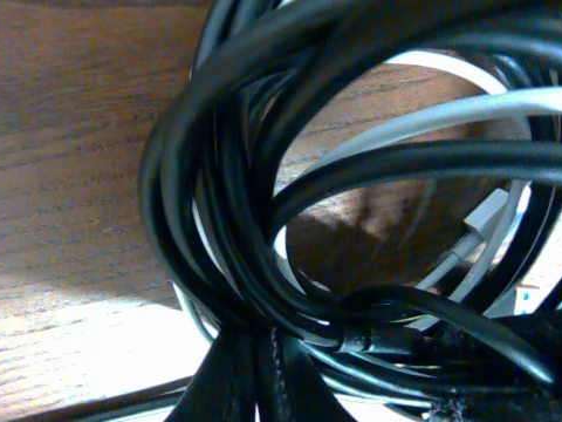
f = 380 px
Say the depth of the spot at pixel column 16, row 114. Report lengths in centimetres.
6.7 centimeters
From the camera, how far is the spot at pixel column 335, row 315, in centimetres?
9.4 centimeters
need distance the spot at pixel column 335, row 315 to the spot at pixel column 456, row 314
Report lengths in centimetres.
2.7 centimeters
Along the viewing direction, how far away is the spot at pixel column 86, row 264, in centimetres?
8.4 centimeters
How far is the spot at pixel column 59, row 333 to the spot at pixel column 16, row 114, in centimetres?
5.3 centimeters
